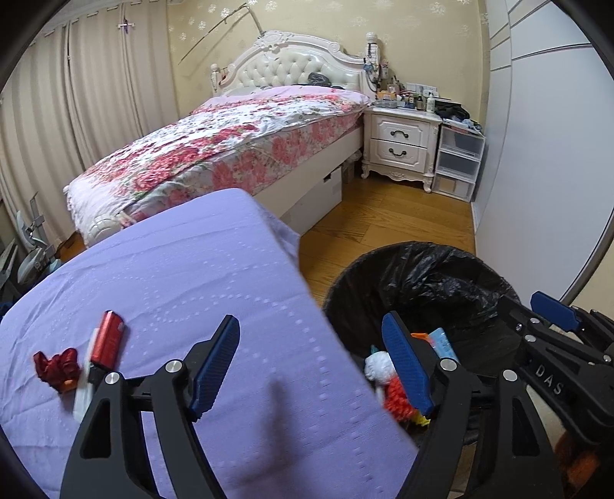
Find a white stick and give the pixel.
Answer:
(85, 388)

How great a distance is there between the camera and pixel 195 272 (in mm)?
207

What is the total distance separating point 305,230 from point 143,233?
101.3 cm

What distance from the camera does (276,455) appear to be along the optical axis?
0.10 m

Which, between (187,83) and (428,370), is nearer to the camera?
(428,370)

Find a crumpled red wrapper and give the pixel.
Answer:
(56, 365)

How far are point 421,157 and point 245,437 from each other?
1699 millimetres

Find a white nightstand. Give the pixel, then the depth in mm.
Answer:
[399,145], 1399 mm

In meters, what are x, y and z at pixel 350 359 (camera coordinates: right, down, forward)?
(0.026, 0.066, 0.142)

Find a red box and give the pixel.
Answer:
[108, 342]

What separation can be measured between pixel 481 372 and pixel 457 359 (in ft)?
0.14

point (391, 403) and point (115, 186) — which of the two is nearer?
point (391, 403)

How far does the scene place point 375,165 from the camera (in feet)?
5.23

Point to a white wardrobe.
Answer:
(545,172)

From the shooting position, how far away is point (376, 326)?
0.32m

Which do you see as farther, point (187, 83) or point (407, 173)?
point (187, 83)

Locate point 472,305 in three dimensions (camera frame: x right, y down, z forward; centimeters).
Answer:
(22.7, 6.6, 26.9)

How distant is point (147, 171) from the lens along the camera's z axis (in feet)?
1.59

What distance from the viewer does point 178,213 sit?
0.30 meters

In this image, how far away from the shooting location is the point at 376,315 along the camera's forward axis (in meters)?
0.33

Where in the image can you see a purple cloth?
[173,276]

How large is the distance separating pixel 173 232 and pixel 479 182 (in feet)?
5.83

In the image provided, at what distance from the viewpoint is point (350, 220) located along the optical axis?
1326 millimetres
